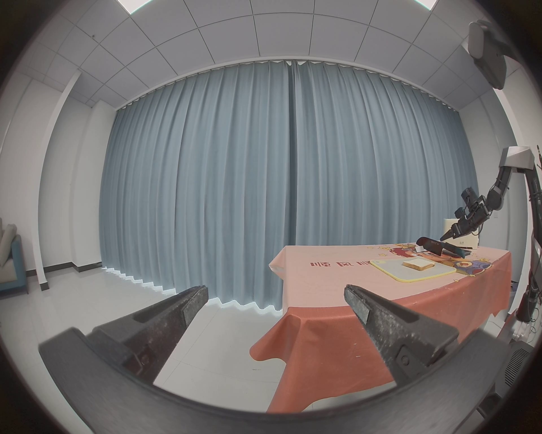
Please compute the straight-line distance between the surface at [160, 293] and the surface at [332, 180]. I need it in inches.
88.0
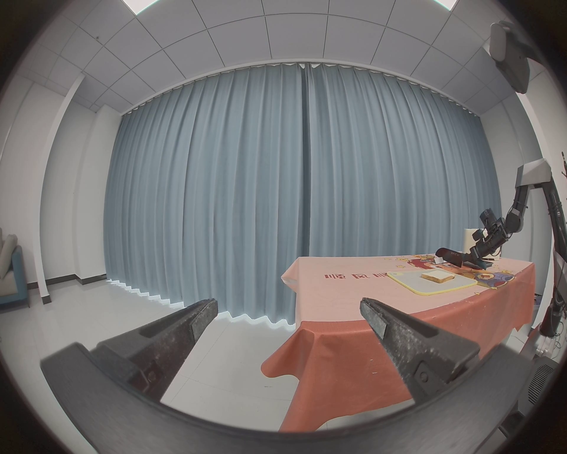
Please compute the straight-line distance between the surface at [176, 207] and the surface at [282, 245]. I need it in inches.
45.4
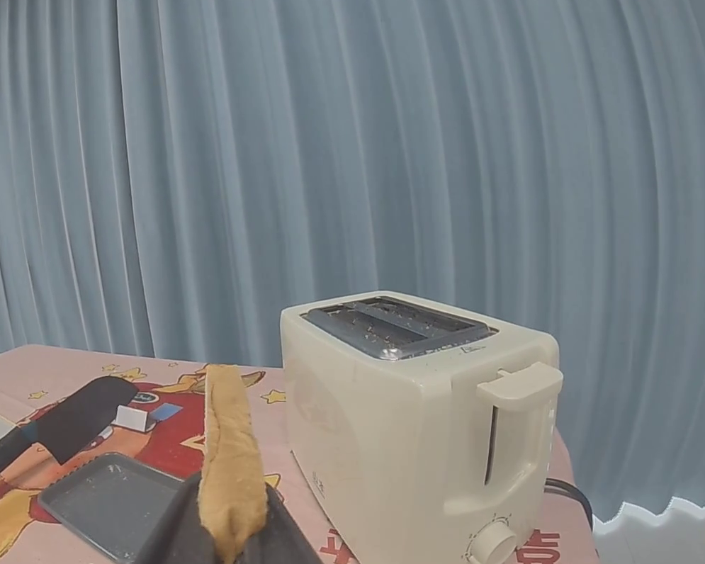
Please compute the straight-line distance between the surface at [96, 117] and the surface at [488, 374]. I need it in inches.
61.5
